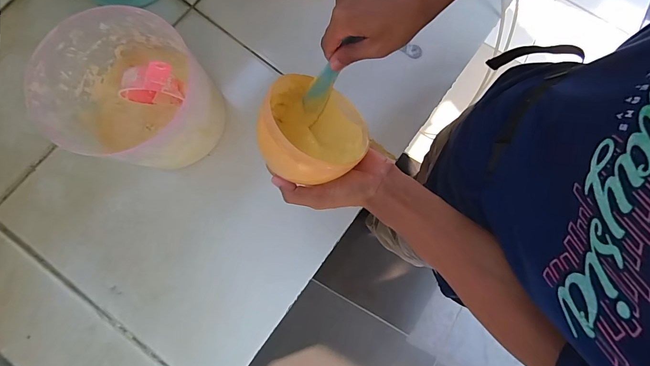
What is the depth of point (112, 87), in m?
0.351
